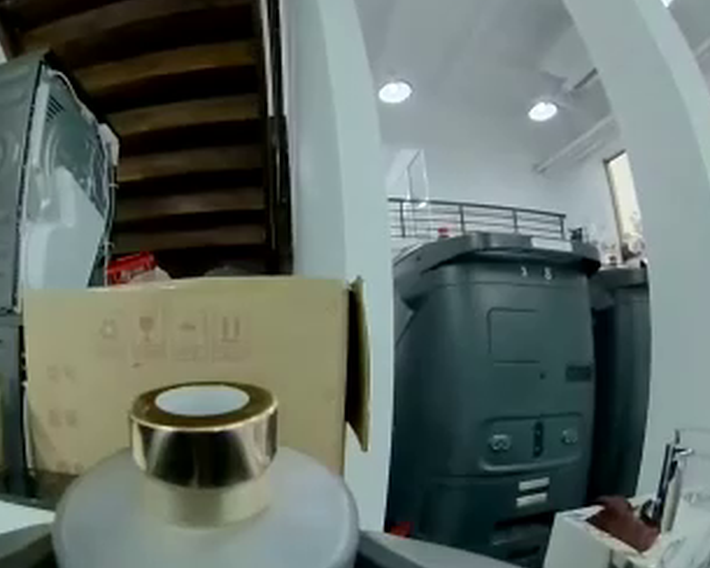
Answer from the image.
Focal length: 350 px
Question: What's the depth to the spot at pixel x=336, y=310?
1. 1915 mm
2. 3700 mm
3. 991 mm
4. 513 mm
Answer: 4

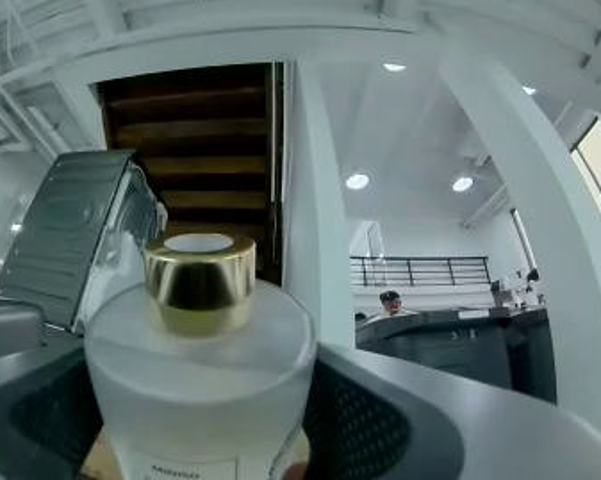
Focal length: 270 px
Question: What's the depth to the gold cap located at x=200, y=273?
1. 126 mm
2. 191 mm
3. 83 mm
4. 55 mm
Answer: 4

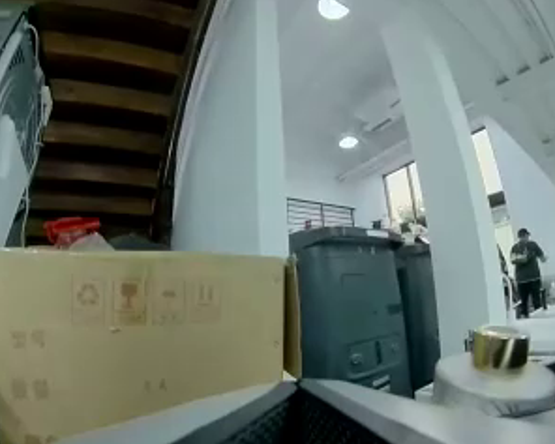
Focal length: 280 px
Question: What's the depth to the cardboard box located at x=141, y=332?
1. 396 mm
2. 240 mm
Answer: 1

